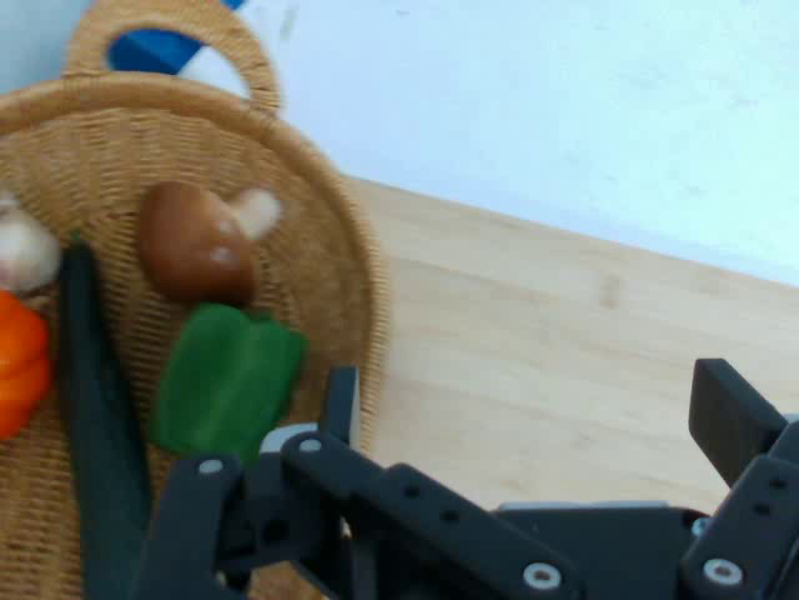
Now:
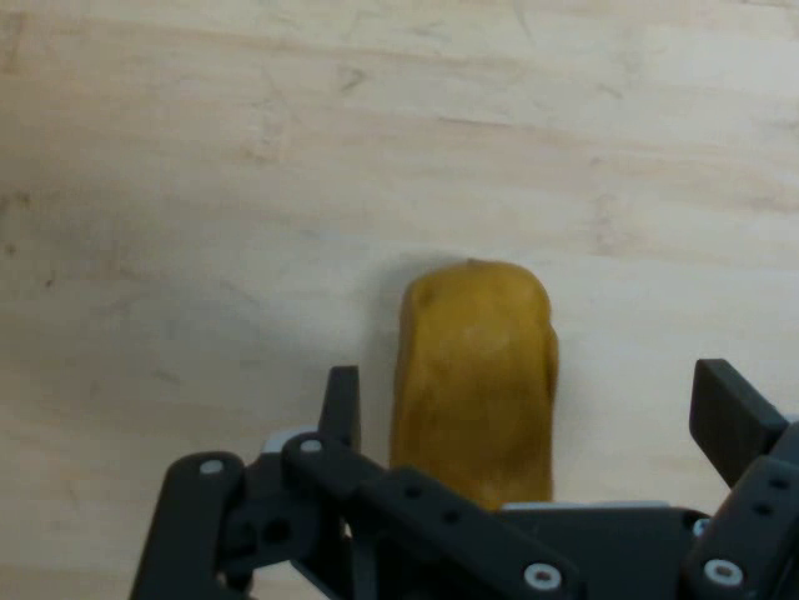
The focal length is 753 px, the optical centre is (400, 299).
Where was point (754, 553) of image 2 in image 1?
on the gripper
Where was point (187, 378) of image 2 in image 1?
out of view
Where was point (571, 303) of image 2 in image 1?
out of view
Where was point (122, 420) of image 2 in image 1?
out of view
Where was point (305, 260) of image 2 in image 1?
hidden
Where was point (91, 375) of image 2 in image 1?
out of view
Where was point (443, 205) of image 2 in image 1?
hidden
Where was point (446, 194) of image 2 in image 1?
hidden
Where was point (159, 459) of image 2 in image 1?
out of view
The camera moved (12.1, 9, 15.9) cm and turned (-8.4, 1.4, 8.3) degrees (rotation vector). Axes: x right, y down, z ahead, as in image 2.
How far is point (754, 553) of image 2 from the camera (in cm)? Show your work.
In image 1: it moves with the camera, so can't triangulate
Depth by eye ≈ 9.7 cm
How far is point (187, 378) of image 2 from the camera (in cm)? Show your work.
In image 1: out of view, so can't triangulate
Depth by eye ≈ 25.9 cm
